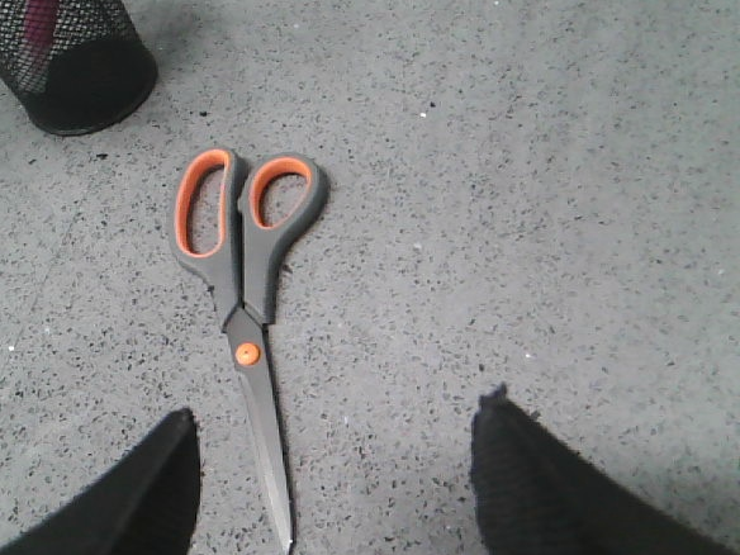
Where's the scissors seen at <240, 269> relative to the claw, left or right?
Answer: Left
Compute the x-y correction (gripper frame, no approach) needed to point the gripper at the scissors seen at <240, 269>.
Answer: 4.4 cm left and 2.6 cm down
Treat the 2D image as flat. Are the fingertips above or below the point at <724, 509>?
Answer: Above
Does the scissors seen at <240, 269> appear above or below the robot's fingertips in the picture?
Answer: Above
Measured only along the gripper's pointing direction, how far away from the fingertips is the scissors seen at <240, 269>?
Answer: 17.5 cm
